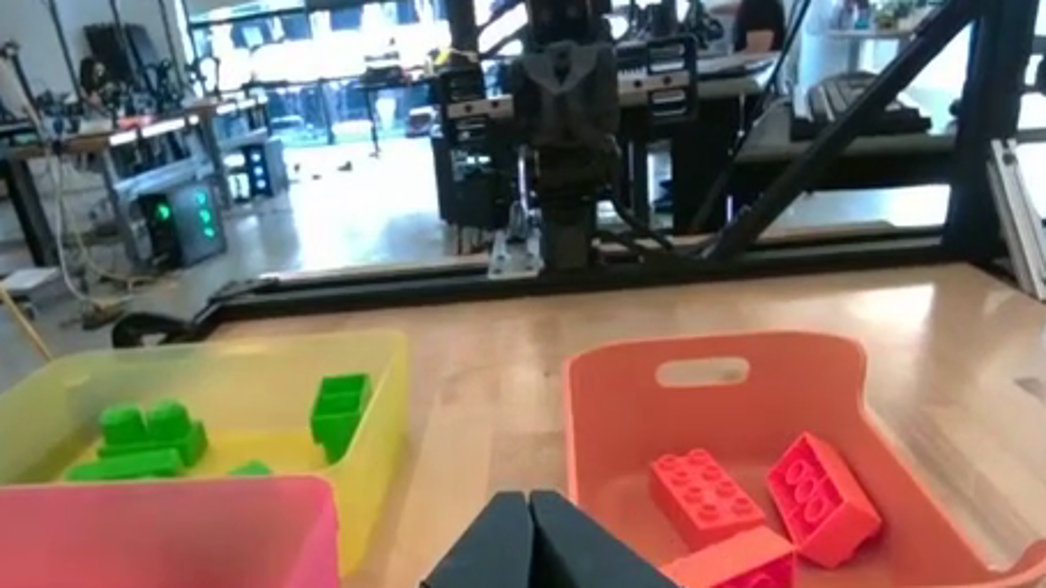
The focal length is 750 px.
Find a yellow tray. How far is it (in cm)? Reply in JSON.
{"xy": [245, 381], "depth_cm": 51.5}
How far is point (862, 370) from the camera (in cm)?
35.4
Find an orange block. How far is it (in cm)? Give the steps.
Position in the image: (745, 563)
Edges: (680, 559), (793, 559)
Span in pixels = 793 - 680 = 113 px
Actual span ≈ 4.3 cm
Depth = focal length * actual span / span in pixels = 750 * 4.3 / 113 = 28.5 cm
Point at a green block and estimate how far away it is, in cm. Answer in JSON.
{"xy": [162, 460], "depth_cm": 43.2}
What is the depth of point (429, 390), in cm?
55.9
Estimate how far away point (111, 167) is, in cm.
468.8
